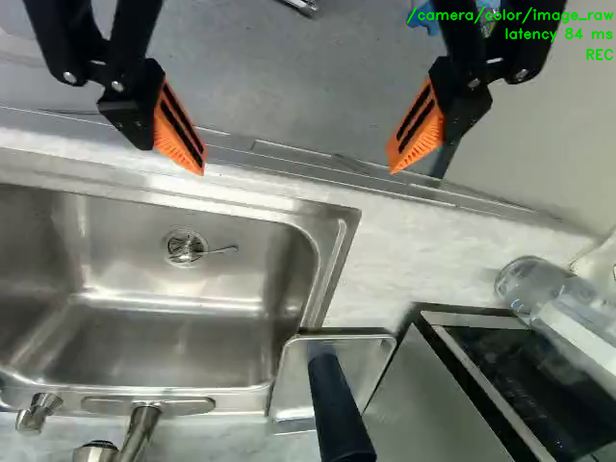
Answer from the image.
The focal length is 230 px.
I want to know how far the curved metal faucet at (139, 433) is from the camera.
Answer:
409 millimetres.
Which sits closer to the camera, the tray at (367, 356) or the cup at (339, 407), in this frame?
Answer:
The cup.
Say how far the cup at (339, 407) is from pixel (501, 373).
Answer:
265 millimetres.
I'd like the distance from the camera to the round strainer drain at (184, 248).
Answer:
584 millimetres.
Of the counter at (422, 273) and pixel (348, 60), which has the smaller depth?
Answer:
The counter at (422, 273).
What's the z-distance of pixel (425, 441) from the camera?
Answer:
380 millimetres.
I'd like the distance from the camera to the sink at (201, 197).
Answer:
329 millimetres.
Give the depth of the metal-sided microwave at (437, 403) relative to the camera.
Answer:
373 millimetres.
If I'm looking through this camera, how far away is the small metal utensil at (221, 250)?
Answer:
598 millimetres.
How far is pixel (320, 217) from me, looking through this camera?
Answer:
369 millimetres.
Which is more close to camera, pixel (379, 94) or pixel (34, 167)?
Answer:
Pixel (34, 167).
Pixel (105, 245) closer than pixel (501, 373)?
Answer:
No.
